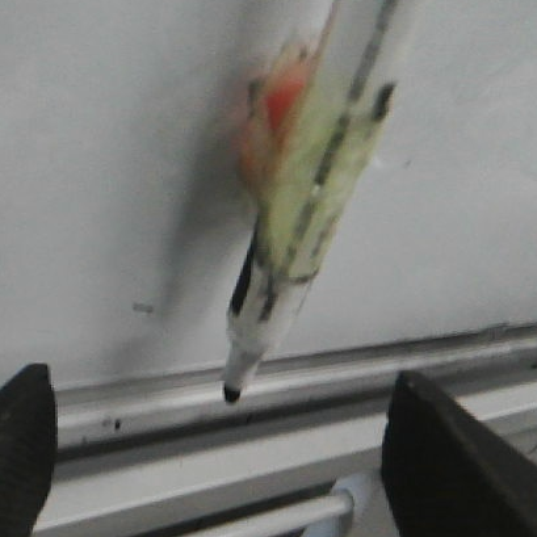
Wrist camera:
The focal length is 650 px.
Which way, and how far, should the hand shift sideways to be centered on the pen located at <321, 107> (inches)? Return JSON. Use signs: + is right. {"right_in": 0.7}
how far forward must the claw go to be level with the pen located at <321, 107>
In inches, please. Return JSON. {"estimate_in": 0.6}
